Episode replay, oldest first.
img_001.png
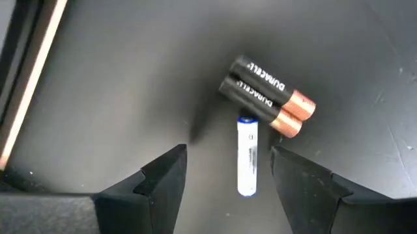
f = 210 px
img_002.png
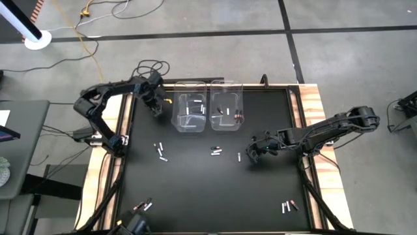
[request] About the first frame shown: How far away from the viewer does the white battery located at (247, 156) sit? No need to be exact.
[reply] Close to 11 centimeters.
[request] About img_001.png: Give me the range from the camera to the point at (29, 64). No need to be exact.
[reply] Somewhere near 11 centimeters.
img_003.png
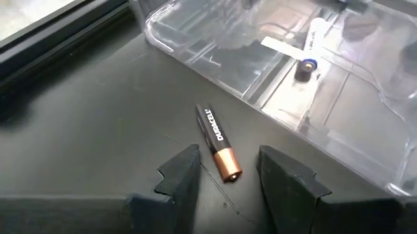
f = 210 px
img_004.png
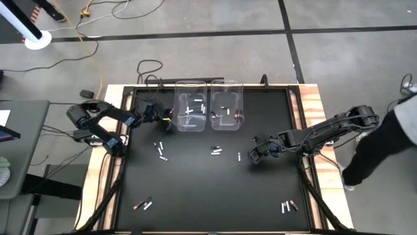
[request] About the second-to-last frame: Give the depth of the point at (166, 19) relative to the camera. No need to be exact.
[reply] Its depth is about 16 centimeters.
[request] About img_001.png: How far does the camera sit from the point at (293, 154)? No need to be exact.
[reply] I'd estimate 9 centimeters.
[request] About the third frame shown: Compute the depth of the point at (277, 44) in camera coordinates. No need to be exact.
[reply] It's 14 centimeters away.
